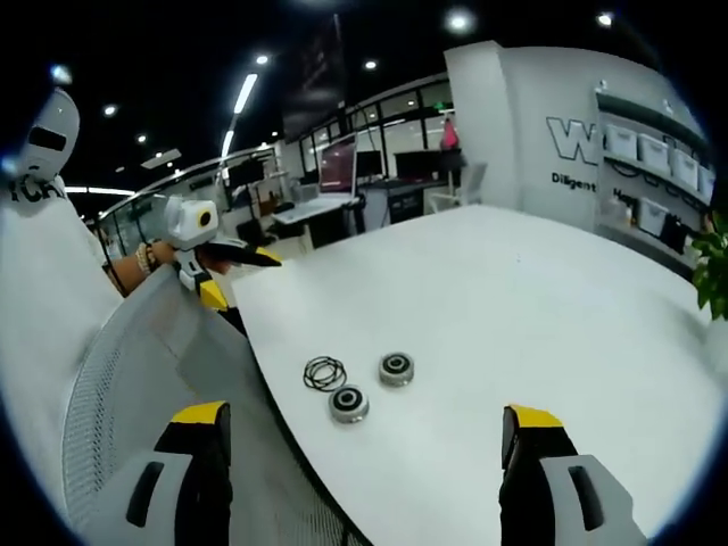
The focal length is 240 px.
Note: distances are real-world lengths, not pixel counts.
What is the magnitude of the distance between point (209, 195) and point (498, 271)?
17.911 feet

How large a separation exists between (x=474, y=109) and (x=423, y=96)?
1.458m

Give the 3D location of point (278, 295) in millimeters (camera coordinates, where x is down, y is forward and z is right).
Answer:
(16, 480, -186)

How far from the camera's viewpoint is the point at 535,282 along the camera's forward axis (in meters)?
0.404

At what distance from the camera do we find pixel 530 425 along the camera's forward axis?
0.228 feet

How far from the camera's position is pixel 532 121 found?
1318 millimetres

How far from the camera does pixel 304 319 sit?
0.394 metres

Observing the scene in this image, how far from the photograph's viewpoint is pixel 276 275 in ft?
1.865

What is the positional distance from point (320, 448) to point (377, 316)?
0.732 ft

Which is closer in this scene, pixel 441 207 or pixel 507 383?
pixel 507 383

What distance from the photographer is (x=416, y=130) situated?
9.962 feet

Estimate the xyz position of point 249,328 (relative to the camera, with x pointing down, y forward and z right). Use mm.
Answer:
(72, 386, -208)

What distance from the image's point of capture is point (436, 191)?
2133 mm

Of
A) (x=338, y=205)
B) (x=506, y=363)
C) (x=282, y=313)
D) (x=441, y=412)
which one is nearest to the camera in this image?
(x=441, y=412)

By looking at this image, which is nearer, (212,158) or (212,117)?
(212,117)

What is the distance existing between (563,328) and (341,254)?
540 mm

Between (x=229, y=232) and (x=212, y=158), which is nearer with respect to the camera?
(x=229, y=232)

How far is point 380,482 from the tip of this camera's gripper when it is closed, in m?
0.115

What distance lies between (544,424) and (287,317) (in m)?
0.398

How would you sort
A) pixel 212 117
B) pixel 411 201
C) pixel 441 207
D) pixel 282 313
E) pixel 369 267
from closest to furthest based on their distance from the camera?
1. pixel 282 313
2. pixel 369 267
3. pixel 441 207
4. pixel 411 201
5. pixel 212 117

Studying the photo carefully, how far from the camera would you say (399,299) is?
0.413 m

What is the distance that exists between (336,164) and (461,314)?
2.434 ft

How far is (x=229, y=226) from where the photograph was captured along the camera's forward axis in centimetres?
318.9

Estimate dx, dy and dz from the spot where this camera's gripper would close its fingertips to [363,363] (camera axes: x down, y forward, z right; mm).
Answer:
(34, 169, -9)

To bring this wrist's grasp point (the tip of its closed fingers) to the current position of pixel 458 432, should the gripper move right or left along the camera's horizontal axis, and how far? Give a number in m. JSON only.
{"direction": "right", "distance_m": 0.086}

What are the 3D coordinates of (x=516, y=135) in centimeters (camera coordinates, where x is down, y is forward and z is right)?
(-134.4, 150.1, 132.4)

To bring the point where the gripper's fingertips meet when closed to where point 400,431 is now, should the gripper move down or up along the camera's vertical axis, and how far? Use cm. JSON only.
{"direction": "down", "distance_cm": 8.0}
